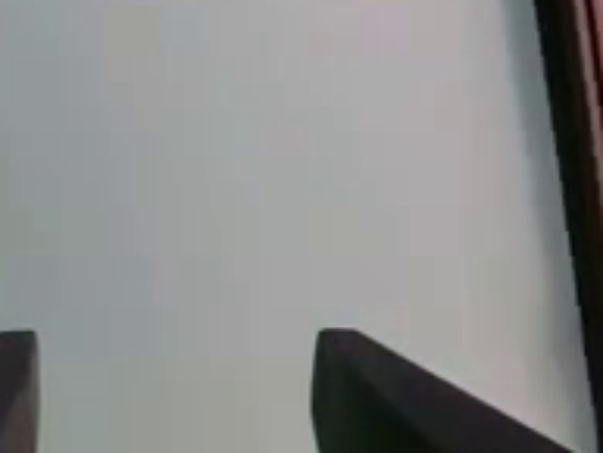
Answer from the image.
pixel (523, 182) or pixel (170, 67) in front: Pixel (170, 67).
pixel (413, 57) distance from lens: 374 millimeters.
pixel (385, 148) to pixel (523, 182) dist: 82 millimeters.
